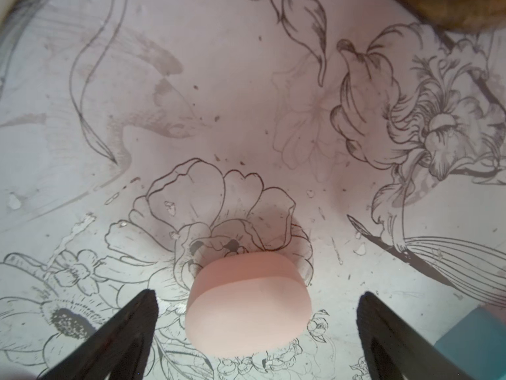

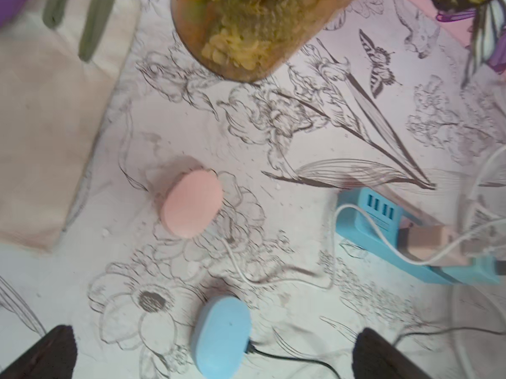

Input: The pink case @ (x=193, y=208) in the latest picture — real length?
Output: Estimated 6 centimeters.
